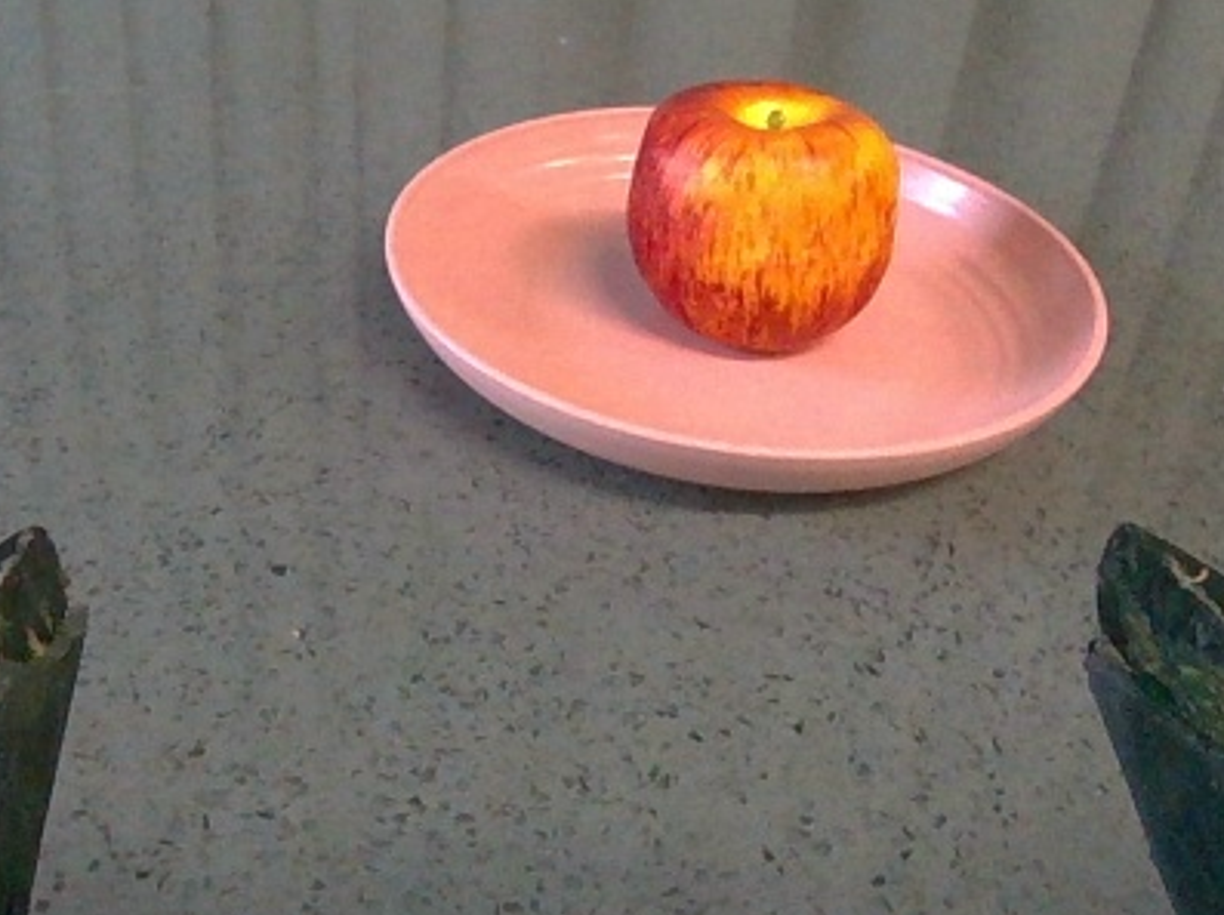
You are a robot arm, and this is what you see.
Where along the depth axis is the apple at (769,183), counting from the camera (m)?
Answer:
approximately 0.303 meters
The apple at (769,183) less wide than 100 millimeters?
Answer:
yes
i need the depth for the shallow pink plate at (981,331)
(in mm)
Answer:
approximately 341 millimeters
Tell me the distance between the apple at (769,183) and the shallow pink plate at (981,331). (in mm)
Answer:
approximately 88 millimeters
